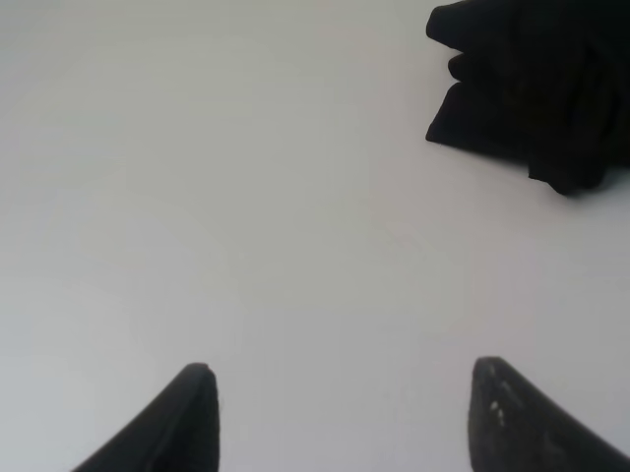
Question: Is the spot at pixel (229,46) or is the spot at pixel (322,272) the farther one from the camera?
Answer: The spot at pixel (229,46).

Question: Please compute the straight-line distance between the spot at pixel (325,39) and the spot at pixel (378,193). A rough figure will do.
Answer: 15 cm.

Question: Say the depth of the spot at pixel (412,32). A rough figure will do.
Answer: 49 cm.

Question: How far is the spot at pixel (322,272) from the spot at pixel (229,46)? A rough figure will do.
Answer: 21 cm.

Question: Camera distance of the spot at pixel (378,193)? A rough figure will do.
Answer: 41 cm.

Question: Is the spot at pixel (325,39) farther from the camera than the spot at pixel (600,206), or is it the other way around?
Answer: The spot at pixel (325,39).

